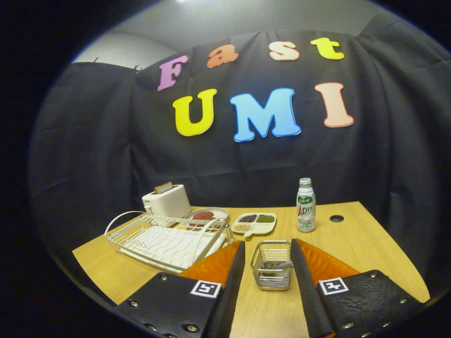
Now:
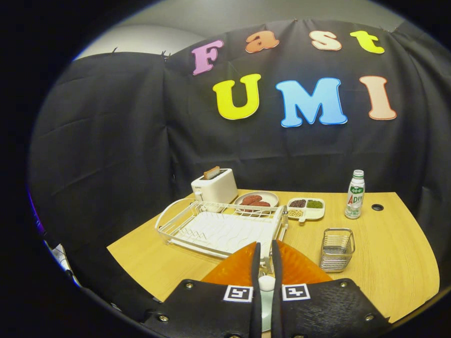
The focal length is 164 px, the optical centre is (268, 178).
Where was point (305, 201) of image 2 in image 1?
[256, 216]
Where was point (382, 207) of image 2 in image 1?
[342, 218]
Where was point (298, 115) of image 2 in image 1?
[251, 129]
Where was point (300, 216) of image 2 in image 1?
[246, 231]
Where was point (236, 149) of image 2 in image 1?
[192, 166]
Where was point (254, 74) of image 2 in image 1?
[211, 89]
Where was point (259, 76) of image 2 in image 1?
[215, 90]
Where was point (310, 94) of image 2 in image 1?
[262, 106]
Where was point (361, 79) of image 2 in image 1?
[316, 86]
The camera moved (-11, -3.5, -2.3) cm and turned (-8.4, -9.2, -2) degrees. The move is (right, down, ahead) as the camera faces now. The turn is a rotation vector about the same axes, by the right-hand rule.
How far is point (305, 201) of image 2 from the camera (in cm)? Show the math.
Match in image 1: (256, 216)
Lens distortion: too large to triangulate
Depth ≈ 69.0 cm
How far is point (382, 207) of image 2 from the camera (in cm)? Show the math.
Match in image 1: (342, 218)
Lens distortion: too large to triangulate
Depth ≈ 56.3 cm
